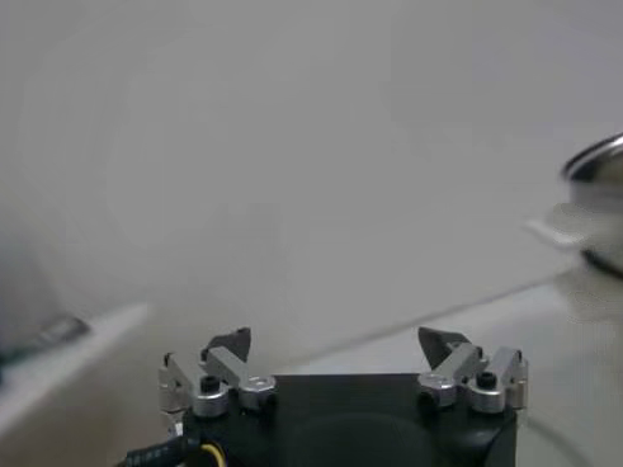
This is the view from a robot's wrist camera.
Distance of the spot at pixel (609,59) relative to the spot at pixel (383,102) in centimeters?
Looks like 31.8 cm.
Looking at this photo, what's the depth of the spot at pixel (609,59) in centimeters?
58.1 cm, roughly.
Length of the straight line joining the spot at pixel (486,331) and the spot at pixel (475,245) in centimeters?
My estimate is 14.1 cm.
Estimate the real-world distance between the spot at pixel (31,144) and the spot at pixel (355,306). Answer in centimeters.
~61.9 cm
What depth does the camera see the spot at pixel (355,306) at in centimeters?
It's about 69.5 cm away.
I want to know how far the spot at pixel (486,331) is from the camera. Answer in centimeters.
57.8 cm, roughly.
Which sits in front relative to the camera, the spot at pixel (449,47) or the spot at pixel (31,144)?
The spot at pixel (449,47) is the nearer one.
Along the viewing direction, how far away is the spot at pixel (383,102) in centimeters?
I'd estimate 62.9 cm.
